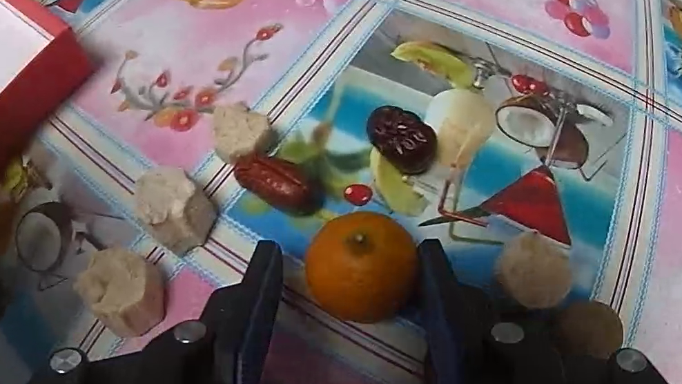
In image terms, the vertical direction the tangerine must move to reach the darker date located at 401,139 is up.
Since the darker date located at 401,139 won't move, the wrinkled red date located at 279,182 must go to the right in the image to meet it.
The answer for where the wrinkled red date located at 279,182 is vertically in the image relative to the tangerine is up.
